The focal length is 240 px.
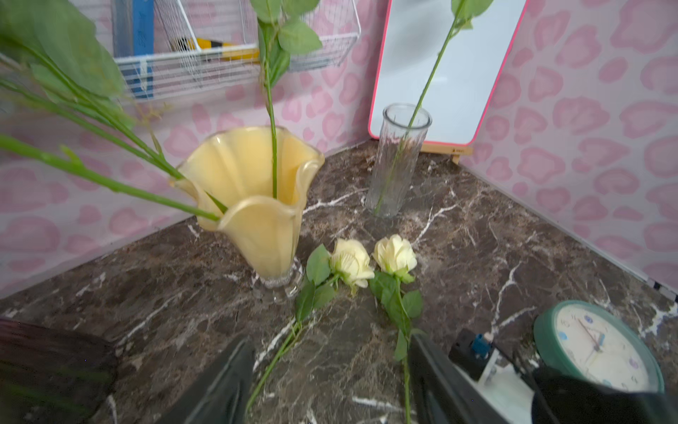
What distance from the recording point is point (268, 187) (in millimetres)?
310

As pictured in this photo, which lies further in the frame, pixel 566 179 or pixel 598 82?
pixel 566 179

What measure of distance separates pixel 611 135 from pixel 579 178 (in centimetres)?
9.3

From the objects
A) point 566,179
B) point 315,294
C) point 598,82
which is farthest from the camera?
point 566,179

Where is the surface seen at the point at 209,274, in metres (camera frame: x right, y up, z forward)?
(-0.209, -0.102, 0.408)

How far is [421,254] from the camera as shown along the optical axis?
1.466ft

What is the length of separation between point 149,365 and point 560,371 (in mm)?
546

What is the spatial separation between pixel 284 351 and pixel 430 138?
1.753 ft

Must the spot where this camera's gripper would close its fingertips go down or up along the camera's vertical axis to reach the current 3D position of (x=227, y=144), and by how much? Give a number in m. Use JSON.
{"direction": "up", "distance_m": 0.123}

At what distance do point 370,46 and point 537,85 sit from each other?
37.6 centimetres

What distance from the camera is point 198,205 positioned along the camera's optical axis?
0.667 feet

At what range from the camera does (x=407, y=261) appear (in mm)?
389

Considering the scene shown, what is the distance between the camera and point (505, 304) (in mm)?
392

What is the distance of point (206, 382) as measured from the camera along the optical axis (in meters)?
0.07

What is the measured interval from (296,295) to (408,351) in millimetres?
312

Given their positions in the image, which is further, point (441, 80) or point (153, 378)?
point (441, 80)

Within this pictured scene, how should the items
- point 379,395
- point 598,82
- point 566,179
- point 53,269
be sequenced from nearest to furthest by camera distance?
point 379,395 → point 53,269 → point 598,82 → point 566,179

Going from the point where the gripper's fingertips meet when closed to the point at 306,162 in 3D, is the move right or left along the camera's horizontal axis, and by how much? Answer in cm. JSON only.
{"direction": "left", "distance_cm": 2.5}

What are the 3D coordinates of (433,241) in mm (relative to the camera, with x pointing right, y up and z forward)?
(202, -56, 467)

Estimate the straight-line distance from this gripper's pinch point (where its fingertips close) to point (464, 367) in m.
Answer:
0.14

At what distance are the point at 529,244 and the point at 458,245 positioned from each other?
0.485 ft

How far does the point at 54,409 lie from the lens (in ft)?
0.82

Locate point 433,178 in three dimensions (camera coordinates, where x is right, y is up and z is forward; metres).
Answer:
(0.256, 0.075, 0.591)

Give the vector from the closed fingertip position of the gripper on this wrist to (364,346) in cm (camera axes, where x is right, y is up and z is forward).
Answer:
(4.9, -13.3, 24.9)

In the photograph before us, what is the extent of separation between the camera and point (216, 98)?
418 millimetres

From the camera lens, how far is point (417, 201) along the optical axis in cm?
53.6

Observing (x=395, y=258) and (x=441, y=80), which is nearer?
(x=395, y=258)
